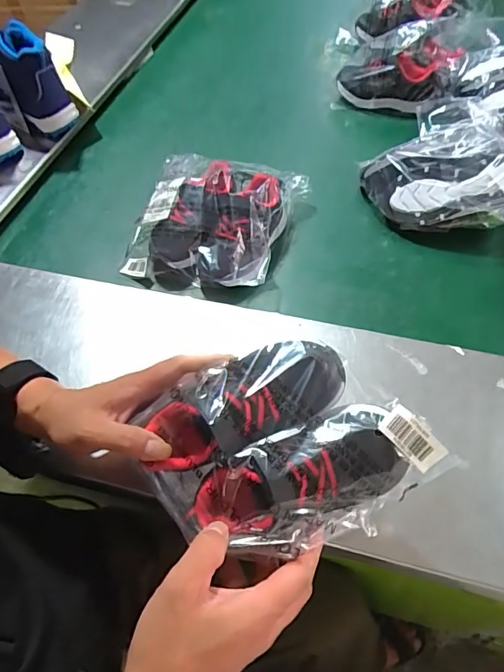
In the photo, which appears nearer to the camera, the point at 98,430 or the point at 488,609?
the point at 98,430

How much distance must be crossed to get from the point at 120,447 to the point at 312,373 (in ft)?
0.520

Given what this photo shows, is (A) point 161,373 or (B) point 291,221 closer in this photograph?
(A) point 161,373

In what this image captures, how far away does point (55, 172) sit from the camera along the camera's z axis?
0.784 metres

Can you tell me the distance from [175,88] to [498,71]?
0.573 meters

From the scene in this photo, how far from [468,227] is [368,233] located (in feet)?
0.456

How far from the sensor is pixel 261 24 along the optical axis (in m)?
1.100

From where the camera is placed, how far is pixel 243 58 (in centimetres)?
99.4

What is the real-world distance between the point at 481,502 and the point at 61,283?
21.65 inches

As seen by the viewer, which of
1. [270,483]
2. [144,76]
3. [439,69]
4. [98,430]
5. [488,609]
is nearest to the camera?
[270,483]

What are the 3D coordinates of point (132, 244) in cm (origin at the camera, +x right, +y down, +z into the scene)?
(-16.8, -13.0, 66.4)

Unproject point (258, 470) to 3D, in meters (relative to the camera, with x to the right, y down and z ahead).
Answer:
(0.005, 0.099, 0.333)

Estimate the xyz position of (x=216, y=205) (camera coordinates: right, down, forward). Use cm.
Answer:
(-4.6, -16.9, 60.6)

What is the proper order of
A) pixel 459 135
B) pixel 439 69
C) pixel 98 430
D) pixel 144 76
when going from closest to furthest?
pixel 98 430 < pixel 459 135 < pixel 439 69 < pixel 144 76

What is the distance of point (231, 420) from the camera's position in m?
0.344

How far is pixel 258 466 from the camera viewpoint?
33.3 cm

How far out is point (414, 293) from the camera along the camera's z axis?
598mm

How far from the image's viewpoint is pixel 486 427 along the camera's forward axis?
457mm

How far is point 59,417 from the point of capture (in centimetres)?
38.2

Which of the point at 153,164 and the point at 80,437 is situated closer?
the point at 80,437

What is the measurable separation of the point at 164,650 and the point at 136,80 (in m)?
0.970

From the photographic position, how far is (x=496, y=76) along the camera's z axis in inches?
29.79

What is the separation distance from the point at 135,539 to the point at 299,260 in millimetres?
418
